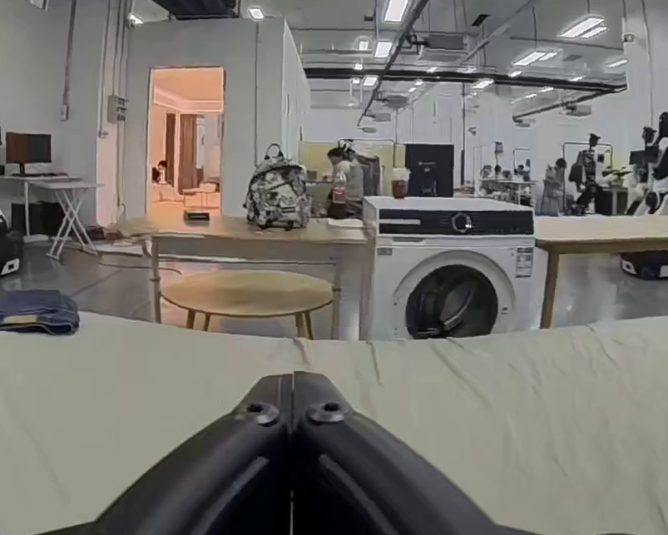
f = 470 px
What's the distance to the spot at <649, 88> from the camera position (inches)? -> 218.1 in or so.
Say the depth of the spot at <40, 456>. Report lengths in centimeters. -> Maybe 54.5 cm.
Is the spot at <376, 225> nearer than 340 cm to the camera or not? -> yes
